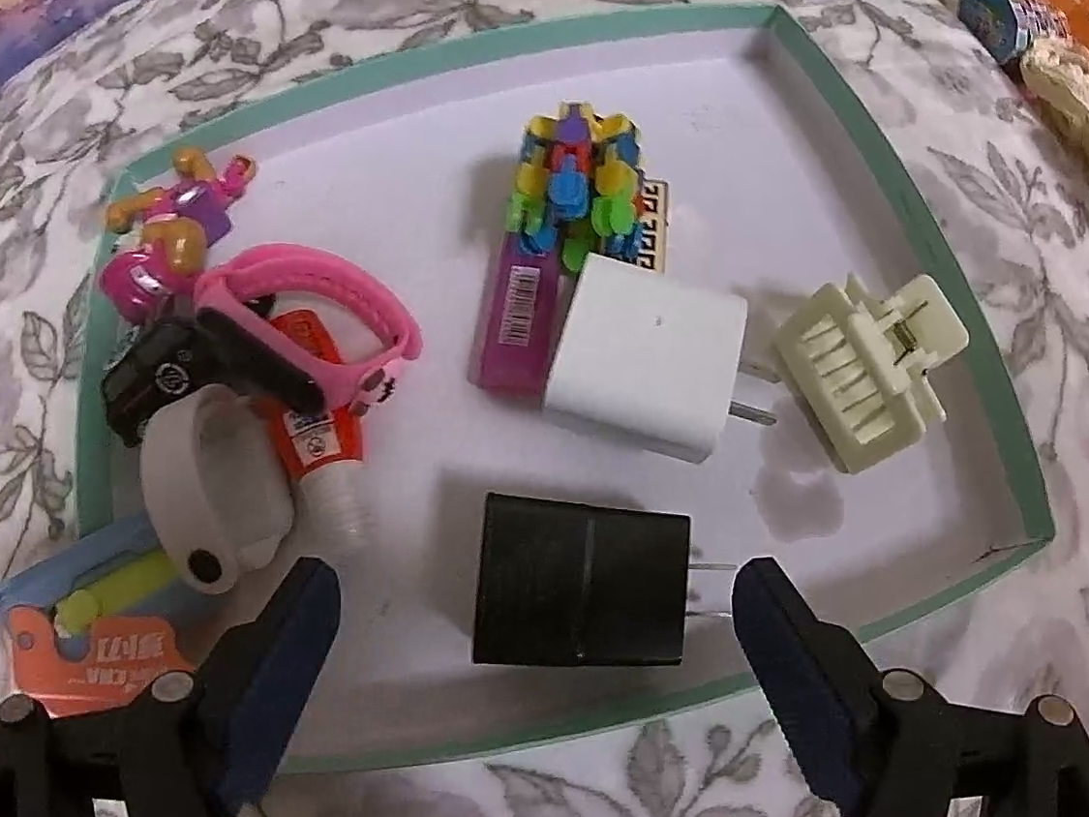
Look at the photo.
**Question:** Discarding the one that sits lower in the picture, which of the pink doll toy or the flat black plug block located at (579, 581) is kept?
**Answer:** The pink doll toy.

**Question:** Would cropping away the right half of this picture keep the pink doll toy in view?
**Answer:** Yes.

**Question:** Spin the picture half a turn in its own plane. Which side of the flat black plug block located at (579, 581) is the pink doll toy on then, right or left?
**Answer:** Right.

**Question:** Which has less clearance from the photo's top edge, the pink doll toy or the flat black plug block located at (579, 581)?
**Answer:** The pink doll toy.

